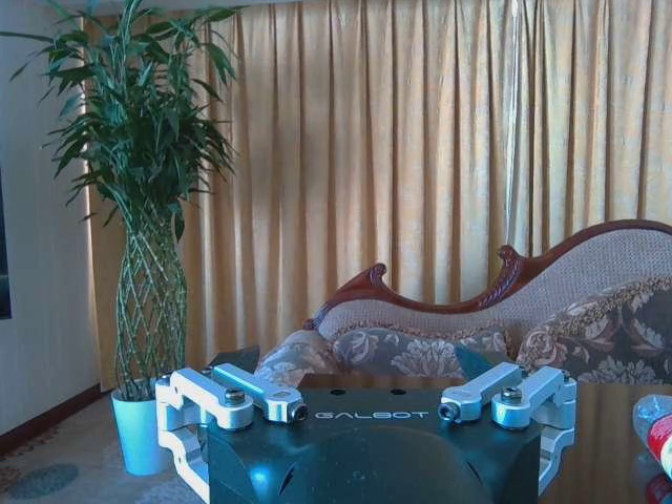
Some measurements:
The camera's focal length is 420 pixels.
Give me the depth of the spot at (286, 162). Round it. around 2.4 m
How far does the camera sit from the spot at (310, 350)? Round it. around 1.6 m
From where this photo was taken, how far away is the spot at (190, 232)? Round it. around 2.5 m
